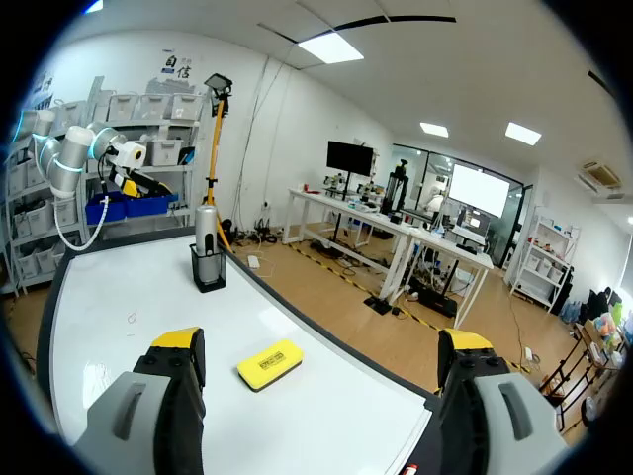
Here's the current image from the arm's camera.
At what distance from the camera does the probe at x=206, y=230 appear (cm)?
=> 40.0
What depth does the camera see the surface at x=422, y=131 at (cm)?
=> 405.9
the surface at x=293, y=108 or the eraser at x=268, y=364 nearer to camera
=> eraser at x=268, y=364
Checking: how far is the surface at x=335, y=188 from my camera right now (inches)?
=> 125.6
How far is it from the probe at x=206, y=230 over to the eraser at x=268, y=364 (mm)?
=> 299
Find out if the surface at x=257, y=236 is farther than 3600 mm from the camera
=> no
